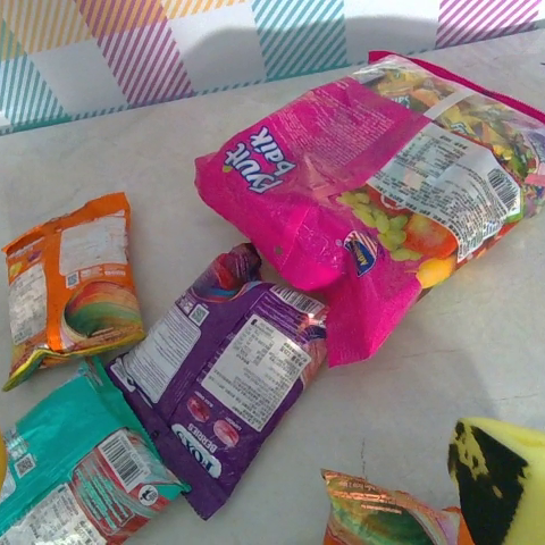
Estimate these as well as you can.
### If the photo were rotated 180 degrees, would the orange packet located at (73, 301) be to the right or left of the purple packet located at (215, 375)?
Right

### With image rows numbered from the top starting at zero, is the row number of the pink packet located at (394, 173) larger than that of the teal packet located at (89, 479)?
No

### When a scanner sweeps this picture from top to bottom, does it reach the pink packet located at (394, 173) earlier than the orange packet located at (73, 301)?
Yes

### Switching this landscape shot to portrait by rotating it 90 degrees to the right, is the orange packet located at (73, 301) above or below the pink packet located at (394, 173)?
Above

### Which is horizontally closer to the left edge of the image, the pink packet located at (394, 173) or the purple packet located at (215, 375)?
The purple packet

